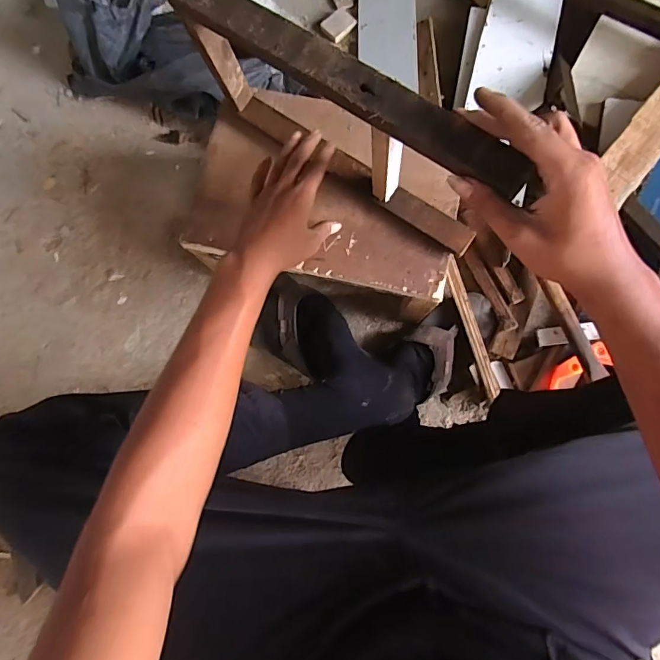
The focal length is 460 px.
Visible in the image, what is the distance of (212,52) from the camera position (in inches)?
16.99

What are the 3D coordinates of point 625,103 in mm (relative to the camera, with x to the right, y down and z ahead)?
(444, -344, 678)

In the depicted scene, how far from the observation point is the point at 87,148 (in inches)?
31.65

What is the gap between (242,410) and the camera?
561 millimetres

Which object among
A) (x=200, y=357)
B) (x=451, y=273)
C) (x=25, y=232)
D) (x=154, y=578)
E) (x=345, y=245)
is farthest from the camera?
(x=25, y=232)

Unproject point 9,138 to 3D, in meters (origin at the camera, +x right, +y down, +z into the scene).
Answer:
(-0.594, -0.356, 0.808)

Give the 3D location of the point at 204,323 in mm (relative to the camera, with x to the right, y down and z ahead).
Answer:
(-107, -7, 389)

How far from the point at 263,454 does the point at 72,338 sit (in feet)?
1.374

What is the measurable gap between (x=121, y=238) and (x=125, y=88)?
10.67 inches

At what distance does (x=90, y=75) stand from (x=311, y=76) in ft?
2.073

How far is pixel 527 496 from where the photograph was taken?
0.461 metres

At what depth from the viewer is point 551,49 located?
0.728 m

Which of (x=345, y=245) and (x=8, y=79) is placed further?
(x=8, y=79)

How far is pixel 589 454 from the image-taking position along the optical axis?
1.504ft

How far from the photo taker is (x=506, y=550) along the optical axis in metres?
0.453

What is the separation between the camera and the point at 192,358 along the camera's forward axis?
37.0cm

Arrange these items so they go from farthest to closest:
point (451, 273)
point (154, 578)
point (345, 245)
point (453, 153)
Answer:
point (451, 273)
point (345, 245)
point (453, 153)
point (154, 578)

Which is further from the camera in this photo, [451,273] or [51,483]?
[451,273]

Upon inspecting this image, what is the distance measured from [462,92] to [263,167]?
0.433 m

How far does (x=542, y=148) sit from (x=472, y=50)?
0.578 meters

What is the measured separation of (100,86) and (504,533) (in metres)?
0.901

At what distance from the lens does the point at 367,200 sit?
54.1 centimetres

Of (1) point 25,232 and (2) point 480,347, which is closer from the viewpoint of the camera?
(2) point 480,347
